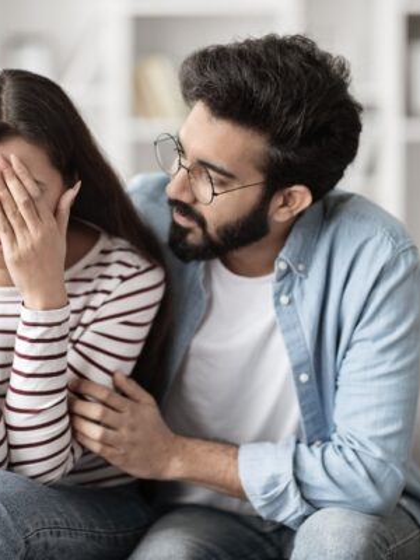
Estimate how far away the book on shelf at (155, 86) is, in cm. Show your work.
Edge pixels: (158, 54), (158, 119)
True size ~ 25.5 cm
Apparent size = 119 - 54 = 65 px
Focal length ~ 1110 px
Distance = focal length * true size / apparent size = 1110 * 25.5 / 65 = 435.5 cm
